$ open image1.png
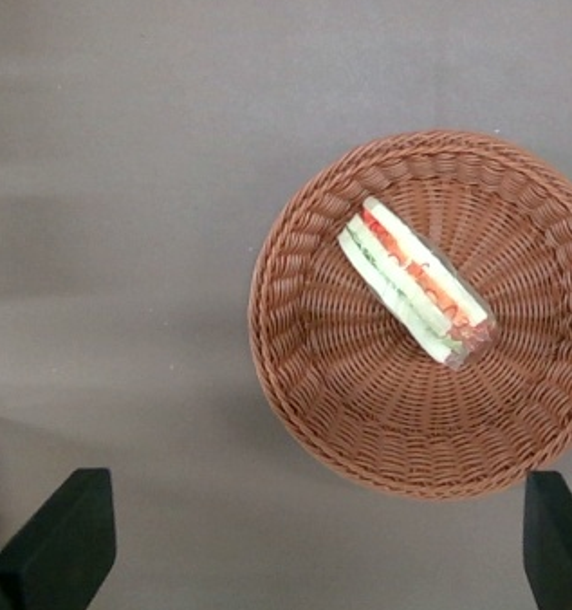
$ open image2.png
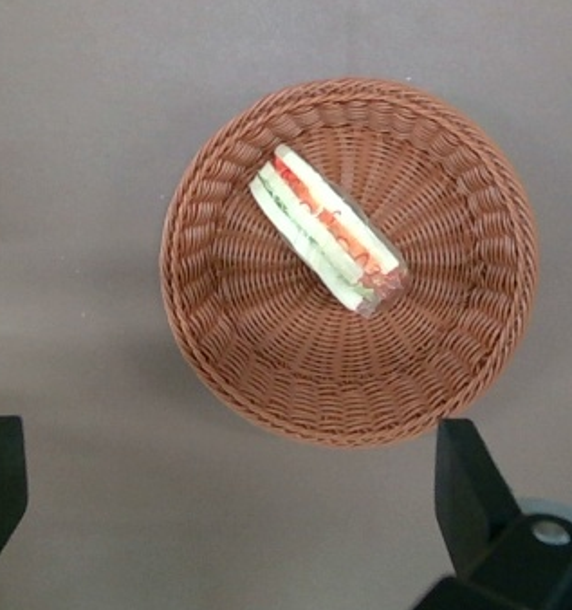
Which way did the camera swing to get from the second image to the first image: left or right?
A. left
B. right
A
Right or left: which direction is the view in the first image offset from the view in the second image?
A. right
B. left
B
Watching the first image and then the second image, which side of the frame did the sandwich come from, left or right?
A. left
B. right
B
